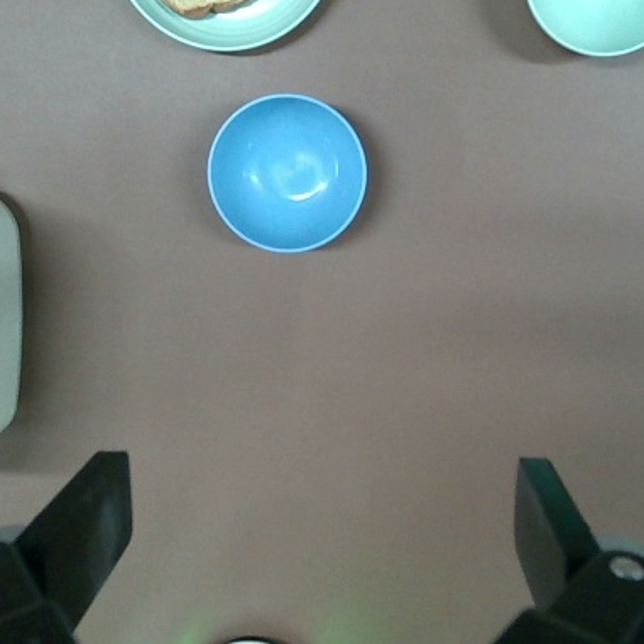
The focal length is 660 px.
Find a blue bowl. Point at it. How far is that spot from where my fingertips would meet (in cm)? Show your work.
Where the fingertips would meet: pixel (324, 493), depth ≈ 16.4 cm
Blue bowl: pixel (286, 166), depth ≈ 59.4 cm
Forward = object depth - fingertip depth = 59.4 - 16.4 = 43.0 cm
Right of the fingertips ≈ -6.1 cm
Down from the fingertips ≈ -13.4 cm
Total distance = √(forward² + right² + down²) = √(43.0² + (-6.1)² + (-13.4)²) = 45.5 cm
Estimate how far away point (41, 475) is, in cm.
66.9
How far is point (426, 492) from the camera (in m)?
0.662
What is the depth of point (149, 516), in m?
0.675
